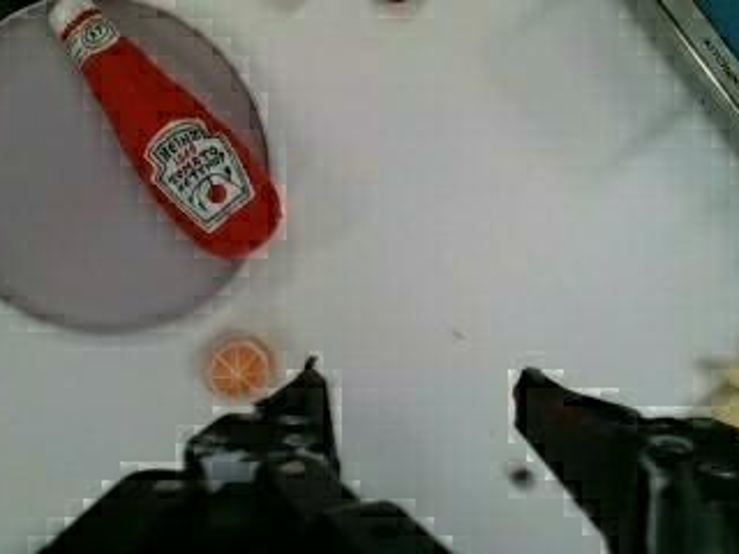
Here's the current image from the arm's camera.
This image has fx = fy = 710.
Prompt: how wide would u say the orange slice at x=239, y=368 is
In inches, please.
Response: About 2.3 in

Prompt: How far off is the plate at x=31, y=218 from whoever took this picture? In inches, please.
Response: About 20.4 in

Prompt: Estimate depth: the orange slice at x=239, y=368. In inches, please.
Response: About 21.4 in

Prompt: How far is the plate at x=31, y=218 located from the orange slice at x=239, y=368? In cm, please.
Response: About 18.8 cm

